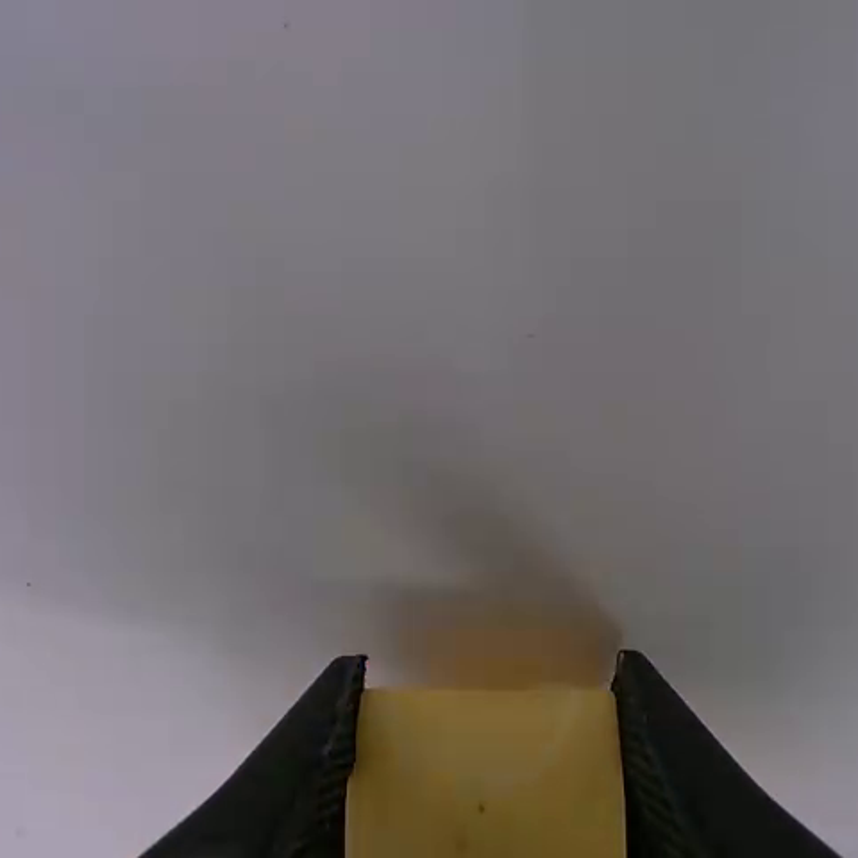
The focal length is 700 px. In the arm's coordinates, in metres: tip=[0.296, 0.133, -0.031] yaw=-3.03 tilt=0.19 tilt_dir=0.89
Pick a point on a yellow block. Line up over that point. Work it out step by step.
Yellow block: pixel (467, 773)
Going straight down, the gripper lands at: (491, 694)
Error right in the picture ≈ -0.001 m
Error up in the picture ≈ 0.003 m
Picture right, in the arm's axes = (cos(yaw), sin(yaw)) = (cos(-3.03), sin(-3.03)) = (-0.994, -0.111)
Picture up, in the arm's axes = (-sin(yaw), cos(yaw)) = (0.111, -0.994)
Move = error right × picture right + error up × picture up = -0.001 × (-0.994, -0.111) + 0.003 × (0.111, -0.994) = (0.001, -0.003) m
Goal = tip + move = (0.296, 0.133) + (0.001, -0.003) = (0.297, 0.130) m
Distance to move = √(0.001² + (-0.003)²) = 0.003 m
Lined up before moving (within 0.02 m)? 0.003 < 0.02, so yes
